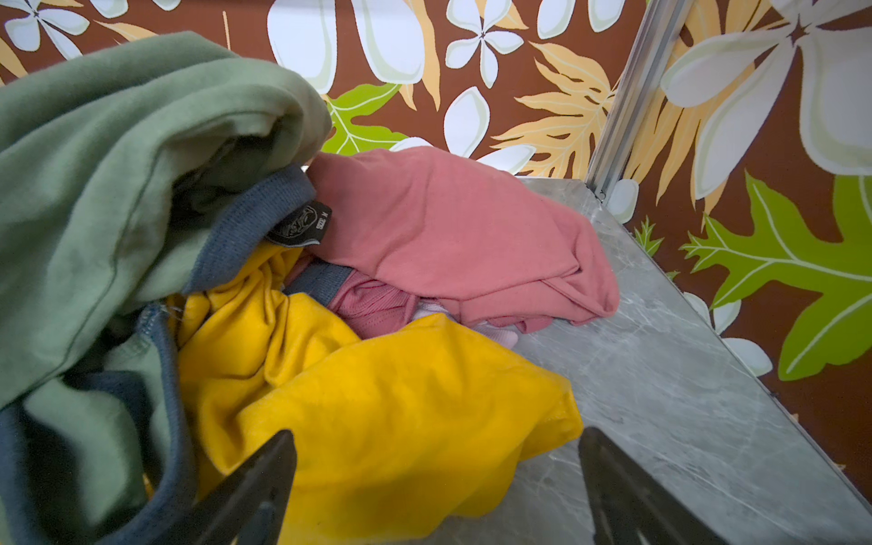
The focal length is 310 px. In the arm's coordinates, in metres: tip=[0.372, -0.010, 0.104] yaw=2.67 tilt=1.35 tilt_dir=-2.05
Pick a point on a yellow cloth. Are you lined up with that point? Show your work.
Yellow cloth: pixel (416, 413)
Spot straight below the gripper: (428, 494)
Error right in the image ≈ -0.005 m
Error up in the image ≈ 0.025 m
Image right, in the arm's axes = (cos(yaw), sin(yaw)) = (cos(2.67), sin(2.67)) = (-0.891, 0.454)
Image up, in the arm's axes = (-sin(yaw), cos(yaw)) = (-0.454, -0.891)
Move = error right * image right + error up * image up = -0.005 * (-0.891, 0.454) + 0.025 * (-0.454, -0.891) = (-0.007, -0.025) m
Target = tip + move = (0.372, -0.010) + (-0.007, -0.025) = (0.365, -0.035) m
Distance to move = sqrt((-0.007)^2 + (-0.025)^2) = 0.026 m
Lined up (within 0.02 m)? 0.026 >= 0.02, so no
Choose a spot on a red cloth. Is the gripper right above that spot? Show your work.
Red cloth: pixel (440, 225)
Spot straight below the gripper: (428, 494)
Error right in the image ≈ 0.008 m
Error up in the image ≈ 0.156 m
Image right, in the arm's axes = (cos(yaw), sin(yaw)) = (cos(2.67), sin(2.67)) = (-0.891, 0.454)
Image up, in the arm's axes = (-sin(yaw), cos(yaw)) = (-0.454, -0.891)
Move = error right * image right + error up * image up = 0.008 * (-0.891, 0.454) + 0.156 * (-0.454, -0.891) = (-0.078, -0.135) m
Target = tip + move = (0.372, -0.010) + (-0.078, -0.135) = (0.294, -0.145) m
Distance to move = sqrt((-0.078)^2 + (-0.135)^2) = 0.156 m
Lined up (within 0.02 m)? 0.156 >= 0.02, so no
